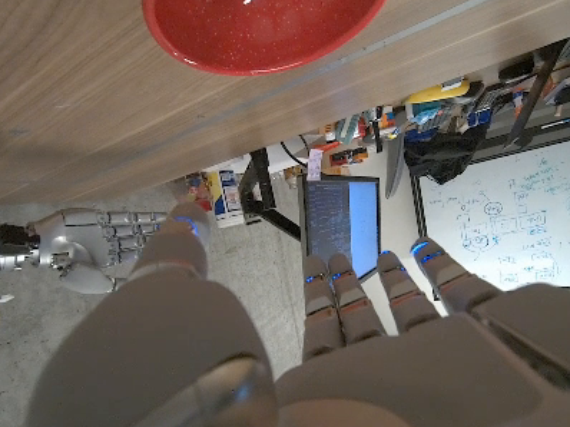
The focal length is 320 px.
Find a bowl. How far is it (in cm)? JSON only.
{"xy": [261, 19], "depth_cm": 26.4}
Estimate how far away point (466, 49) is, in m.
0.481
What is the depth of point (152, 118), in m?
0.474
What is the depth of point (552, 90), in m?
0.957
